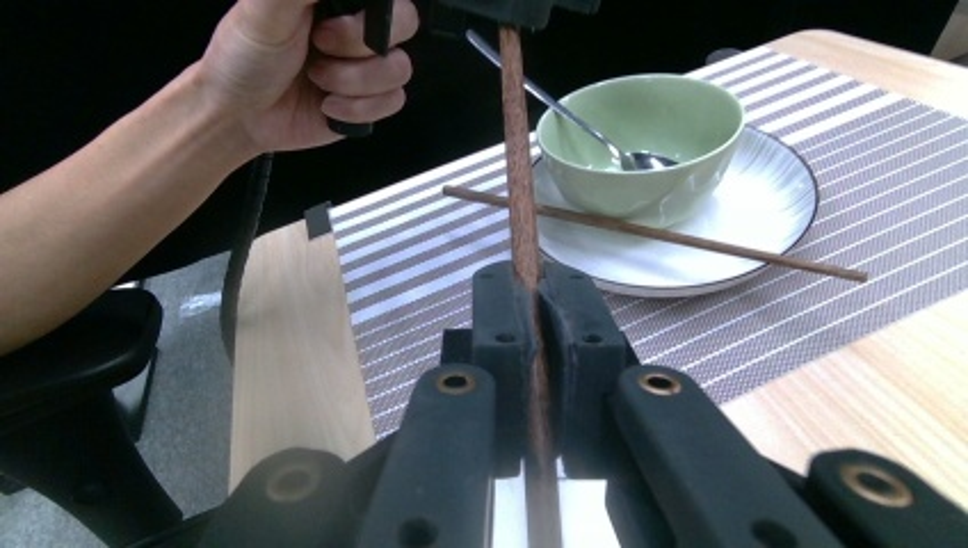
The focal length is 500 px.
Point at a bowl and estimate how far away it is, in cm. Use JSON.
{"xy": [670, 115], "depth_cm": 33.5}
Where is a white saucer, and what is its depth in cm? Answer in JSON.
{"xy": [756, 213], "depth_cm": 31.3}
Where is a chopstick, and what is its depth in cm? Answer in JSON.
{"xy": [597, 222], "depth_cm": 29.9}
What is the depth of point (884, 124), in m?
0.363
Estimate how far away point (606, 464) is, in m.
0.079
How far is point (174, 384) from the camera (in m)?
1.254
